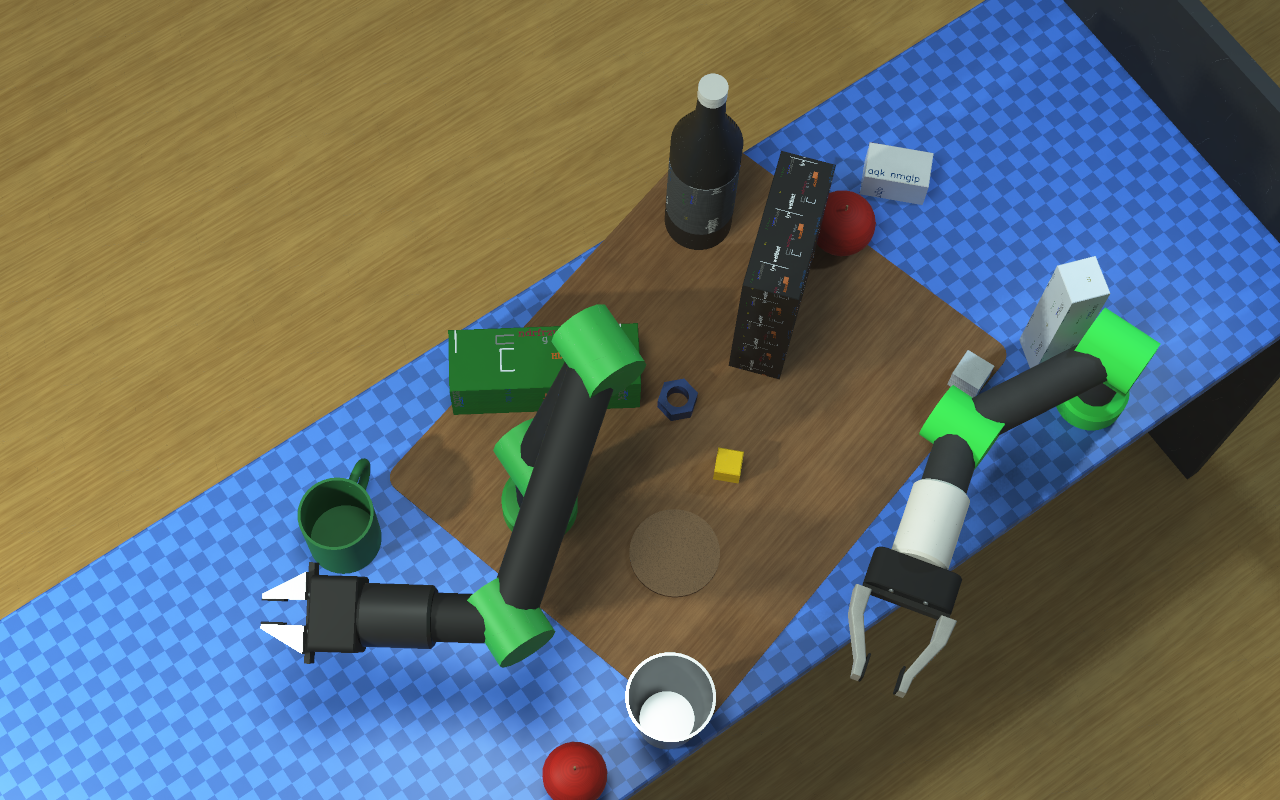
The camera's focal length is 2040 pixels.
**From the camera, how far is the bottle at column 703, row 170? Round it.**
2.1 m

**Does the cube at column 971, row 374 sit beyond the 4 m mark from the camera?**
no

**Tell me the distance between the camera and the surface at column 334, row 553. Round it.**
2.1 m

**Need to know the nearer one: the surface at column 267, row 61 or the mug at column 341, row 522.**
the mug at column 341, row 522

**Quick one: depth of the box at column 1065, row 310? Round it.**
2.1 m

**please estimate depth for the surface at column 1060, row 408
Round it.**
2.2 m

**what is distance of the surface at column 677, row 591 to the camera
Round it.**
2.1 m

